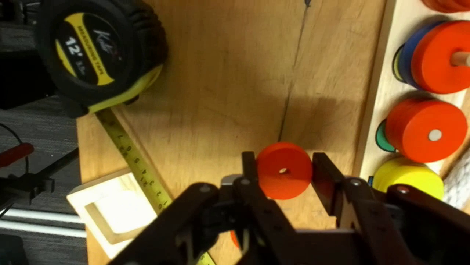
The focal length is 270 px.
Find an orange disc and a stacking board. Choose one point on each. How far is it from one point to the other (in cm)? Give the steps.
Orange disc: pixel (286, 183), depth ≈ 16.3 cm
Stacking board: pixel (389, 94), depth ≈ 16.7 cm
Offset in the image plane ≈ 8.5 cm
Depth offset = 16.7 - 16.3 = 0.4 cm
Straight-line distance = √(offset in the image plane² + depth offset²) = √(8.5² + 0.4²) = 8.5 cm
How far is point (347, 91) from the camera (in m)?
0.175
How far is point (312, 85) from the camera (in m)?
0.174
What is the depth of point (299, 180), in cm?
16.3
